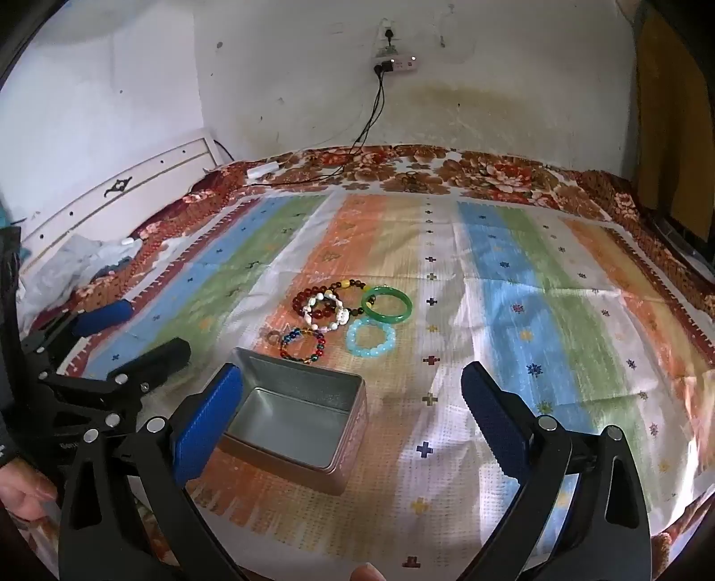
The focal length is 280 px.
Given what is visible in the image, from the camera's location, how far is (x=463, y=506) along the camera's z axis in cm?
16.8

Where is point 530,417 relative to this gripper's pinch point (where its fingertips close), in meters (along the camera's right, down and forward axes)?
(0.056, 0.004, -0.060)

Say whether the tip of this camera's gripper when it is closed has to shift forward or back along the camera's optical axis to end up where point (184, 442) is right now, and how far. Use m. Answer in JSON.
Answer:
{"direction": "back", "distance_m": 0.068}

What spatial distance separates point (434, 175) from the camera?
0.87m

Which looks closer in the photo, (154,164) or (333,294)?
(333,294)

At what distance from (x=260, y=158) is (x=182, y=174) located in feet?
1.29

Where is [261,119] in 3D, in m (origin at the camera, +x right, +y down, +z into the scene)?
(-0.447, -0.819, 1.050)

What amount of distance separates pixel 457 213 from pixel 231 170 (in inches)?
38.96

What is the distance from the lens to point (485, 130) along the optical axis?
87.1 cm

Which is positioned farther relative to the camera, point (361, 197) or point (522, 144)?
point (522, 144)

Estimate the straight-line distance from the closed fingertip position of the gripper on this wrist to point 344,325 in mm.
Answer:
251

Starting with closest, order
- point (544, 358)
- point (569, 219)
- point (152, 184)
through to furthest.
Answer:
point (544, 358)
point (569, 219)
point (152, 184)

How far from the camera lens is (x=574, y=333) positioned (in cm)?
31.3

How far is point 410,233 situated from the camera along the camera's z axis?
574 millimetres

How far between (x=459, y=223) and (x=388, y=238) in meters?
0.19

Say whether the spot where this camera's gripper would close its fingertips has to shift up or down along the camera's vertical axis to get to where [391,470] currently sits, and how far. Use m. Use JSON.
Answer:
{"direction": "down", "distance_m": 0.123}

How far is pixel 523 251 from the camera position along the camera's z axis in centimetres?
49.6

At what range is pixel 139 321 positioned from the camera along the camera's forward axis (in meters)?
0.39

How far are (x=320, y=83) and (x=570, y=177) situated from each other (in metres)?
1.09

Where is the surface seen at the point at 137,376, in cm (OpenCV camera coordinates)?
(-10.3, 3.9, 9.5)

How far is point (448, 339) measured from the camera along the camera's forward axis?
33.8cm

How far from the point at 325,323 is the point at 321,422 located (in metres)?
0.15

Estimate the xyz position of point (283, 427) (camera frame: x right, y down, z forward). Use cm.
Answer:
(-7.6, 14.0, 25.5)

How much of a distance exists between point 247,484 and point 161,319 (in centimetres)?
34.2

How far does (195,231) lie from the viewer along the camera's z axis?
2.271 ft

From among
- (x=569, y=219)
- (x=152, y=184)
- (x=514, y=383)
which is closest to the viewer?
(x=514, y=383)

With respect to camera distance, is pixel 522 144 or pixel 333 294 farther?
pixel 522 144
